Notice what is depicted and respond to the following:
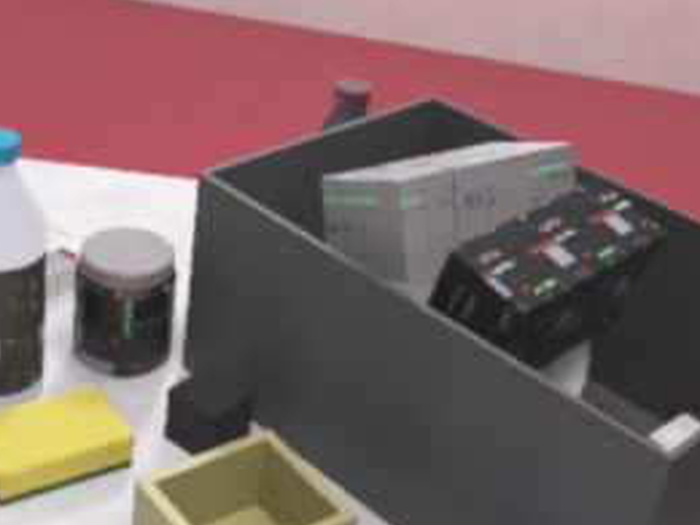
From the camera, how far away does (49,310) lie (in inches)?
39.62

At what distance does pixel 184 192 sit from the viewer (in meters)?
1.21

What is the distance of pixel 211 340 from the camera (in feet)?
3.05

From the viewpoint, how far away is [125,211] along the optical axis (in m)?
1.16

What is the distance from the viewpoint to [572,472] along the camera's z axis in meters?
0.73

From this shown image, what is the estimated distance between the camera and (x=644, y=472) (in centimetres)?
69.3

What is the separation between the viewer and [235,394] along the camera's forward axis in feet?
2.88

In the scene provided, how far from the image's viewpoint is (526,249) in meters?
0.83

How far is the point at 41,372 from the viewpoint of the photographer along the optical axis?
90.6 cm
